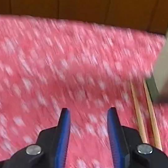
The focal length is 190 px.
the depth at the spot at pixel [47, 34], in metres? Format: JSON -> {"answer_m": 0.360}
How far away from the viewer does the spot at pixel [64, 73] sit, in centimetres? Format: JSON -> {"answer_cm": 29.7}
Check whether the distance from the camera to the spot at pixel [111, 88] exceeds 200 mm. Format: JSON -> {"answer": true}
